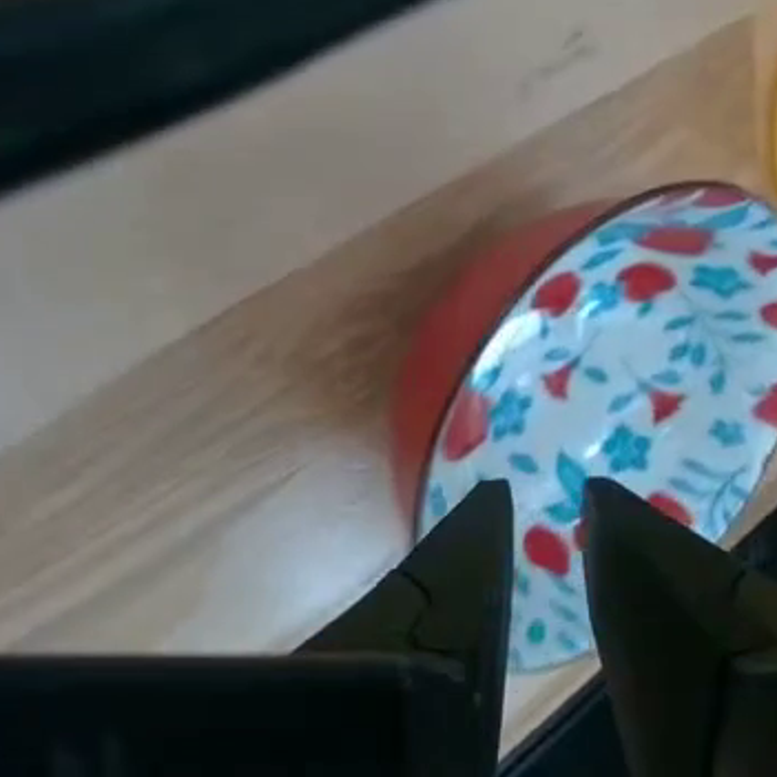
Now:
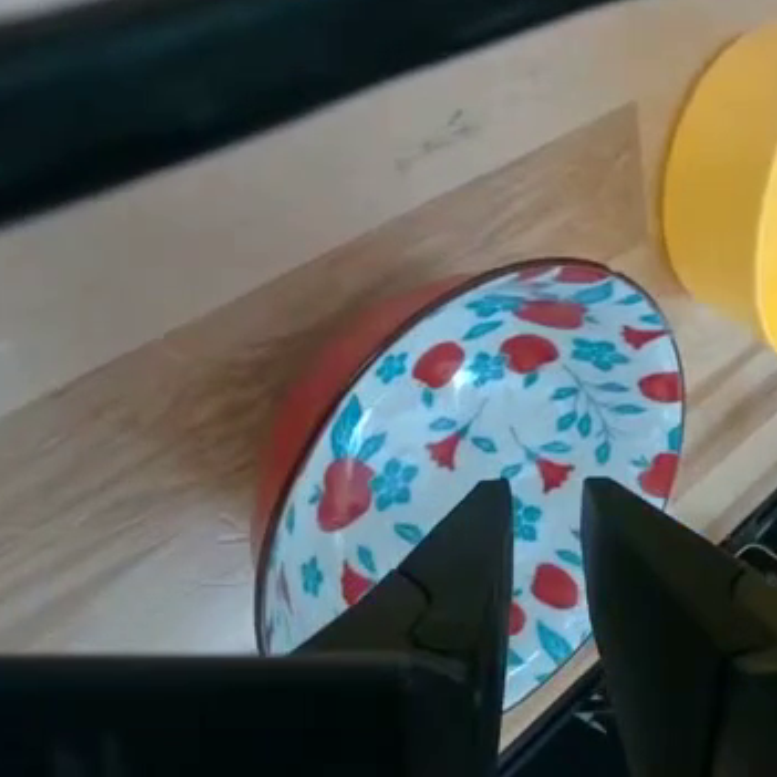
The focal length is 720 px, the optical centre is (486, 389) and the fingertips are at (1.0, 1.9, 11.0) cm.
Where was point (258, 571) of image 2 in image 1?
[412, 497]
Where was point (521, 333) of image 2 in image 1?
[640, 261]
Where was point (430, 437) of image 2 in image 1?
[544, 368]
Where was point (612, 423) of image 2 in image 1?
[728, 352]
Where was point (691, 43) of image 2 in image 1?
out of view
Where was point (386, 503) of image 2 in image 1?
[501, 433]
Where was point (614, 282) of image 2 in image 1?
[751, 205]
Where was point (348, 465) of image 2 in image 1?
[471, 399]
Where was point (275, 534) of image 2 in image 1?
[428, 465]
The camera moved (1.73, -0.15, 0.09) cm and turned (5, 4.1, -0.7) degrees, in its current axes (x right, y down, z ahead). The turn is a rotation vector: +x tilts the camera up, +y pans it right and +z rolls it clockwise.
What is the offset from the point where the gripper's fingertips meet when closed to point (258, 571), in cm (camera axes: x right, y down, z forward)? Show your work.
Match in image 1: (412, 497)
Lens distortion: small
Without the rotation = (412, 497) rotated by (-5, -4.1, 0.7) degrees = (356, 562)
Shift in x = 356 - 258 = 98 px
Pixels from centre = 356 - 486 = -130 px
Depth = (focal length * move right - pixels from centre * move ahead) / shift = (720 * 1.73 - (-130) * 0.09) / 98 = (1245.6 - (-11.7)) / 98 = 1257.3 / 98 = 12.8 cm
Right of the camera = (x - centre x) * depth / focal length = (258 - 486) * 12.8 / 720 = -4.1 cm
Down from the camera = (y - centre y) * depth / focal length = (571 - 389) * 12.8 / 720 = 3.2 cm
From the fingertips = (right, down, depth) - fingertips = (-4.1, 3.2, 12.8) - (1.0, 1.9, 11.0) = (-5.1, 1.3, 1.8) cm
Between the fingers? no
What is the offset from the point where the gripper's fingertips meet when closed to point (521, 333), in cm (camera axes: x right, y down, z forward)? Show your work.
Match in image 1: (640, 261)
Lens distortion: small
Without the rotation = (640, 261) rotated by (-5, -4.1, 0.7) degrees = (587, 328)
Shift in x = 587 - 521 = 66 px
Pixels from centre = 587 - 486 = 101 px
Depth = (focal length * move right - pixels from centre * move ahead) / shift = (720 * 1.73 - 101 * 0.09) / 66 = (1245.6 - 9.09) / 66 = 1236.51 / 66 = 18.7 cm
Right of the camera = (x - centre x) * depth / focal length = (521 - 486) * 18.7 / 720 = 0.9 cm
Down from the camera = (y - centre y) * depth / focal length = (333 - 389) * 18.7 / 720 = -1.5 cm
From the fingertips = (right, down, depth) - fingertips = (0.9, -1.5, 18.7) - (1.0, 1.9, 11.0) = (-0.1, -3.4, 7.7) cm
Between the fingers? no
